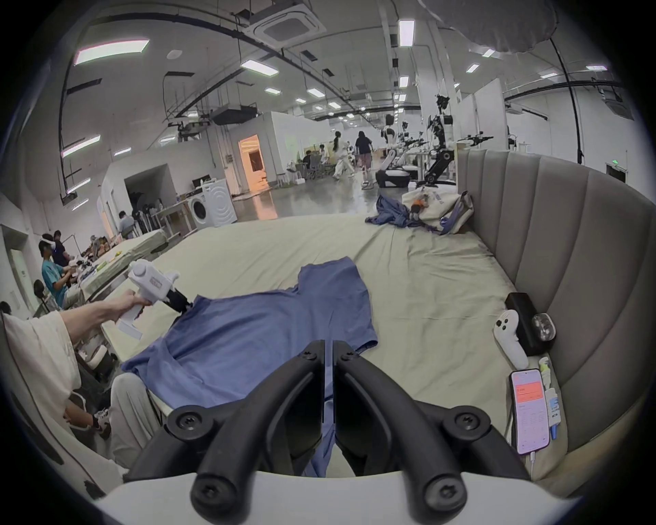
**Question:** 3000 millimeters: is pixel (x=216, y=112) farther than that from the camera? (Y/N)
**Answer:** Y.

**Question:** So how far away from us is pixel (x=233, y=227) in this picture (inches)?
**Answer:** Roughly 50.7 inches from the viewpoint.

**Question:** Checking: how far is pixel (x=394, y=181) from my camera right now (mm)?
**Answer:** 3658 millimeters from the camera.

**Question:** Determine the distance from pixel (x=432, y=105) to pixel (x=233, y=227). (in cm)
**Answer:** My estimate is 598.3 centimeters.

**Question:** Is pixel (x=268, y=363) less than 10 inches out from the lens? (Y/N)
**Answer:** N.

